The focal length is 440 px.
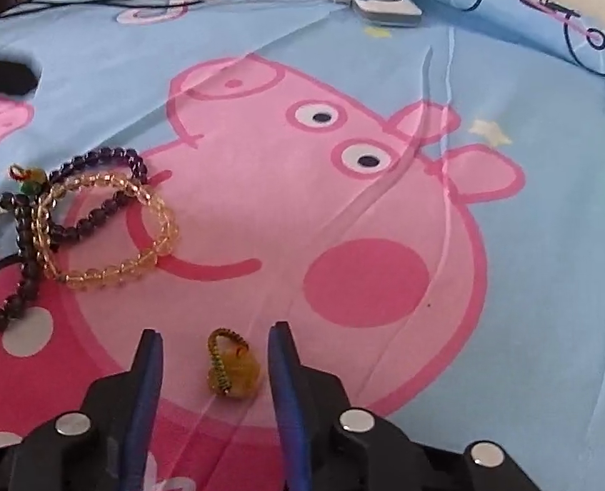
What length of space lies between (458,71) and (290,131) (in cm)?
15.3

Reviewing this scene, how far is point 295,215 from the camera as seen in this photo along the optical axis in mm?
184

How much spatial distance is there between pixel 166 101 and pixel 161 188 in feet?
0.259

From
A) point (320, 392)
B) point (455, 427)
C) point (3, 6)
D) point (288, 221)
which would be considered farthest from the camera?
point (3, 6)

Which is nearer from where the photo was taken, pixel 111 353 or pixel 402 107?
pixel 111 353

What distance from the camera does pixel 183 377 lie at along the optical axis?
0.436ft

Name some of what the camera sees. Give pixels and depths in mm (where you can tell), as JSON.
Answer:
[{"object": "blue cartoon-pig bedsheet", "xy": [531, 390], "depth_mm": 135}, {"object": "clear yellow bead bracelet", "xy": [103, 233]}]

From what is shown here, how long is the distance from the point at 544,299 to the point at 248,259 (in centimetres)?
12.3

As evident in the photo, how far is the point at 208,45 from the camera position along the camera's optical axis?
29.9cm

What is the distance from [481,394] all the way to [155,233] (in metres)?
0.139

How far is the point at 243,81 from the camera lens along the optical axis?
26.1 centimetres

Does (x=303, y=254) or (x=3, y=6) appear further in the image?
(x=3, y=6)

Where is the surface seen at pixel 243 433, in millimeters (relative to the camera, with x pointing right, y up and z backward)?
(-16, -57, -123)

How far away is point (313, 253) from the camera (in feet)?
0.558

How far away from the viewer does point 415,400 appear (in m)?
0.133

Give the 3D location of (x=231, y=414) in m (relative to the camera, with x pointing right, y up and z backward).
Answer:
(-0.020, -0.052, -0.126)

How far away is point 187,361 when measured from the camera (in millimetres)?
137

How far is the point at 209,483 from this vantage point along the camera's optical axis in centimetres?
11.1
